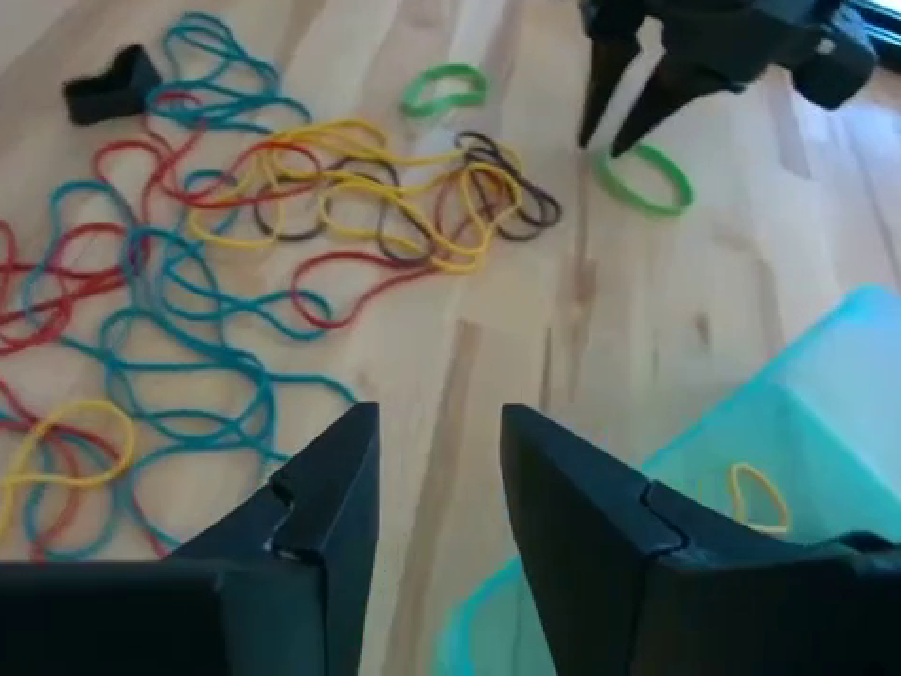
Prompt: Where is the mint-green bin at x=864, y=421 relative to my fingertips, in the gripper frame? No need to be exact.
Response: 9 inches right, then 4 inches down, then 7 inches forward.

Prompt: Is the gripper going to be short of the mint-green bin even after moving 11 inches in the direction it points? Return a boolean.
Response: False

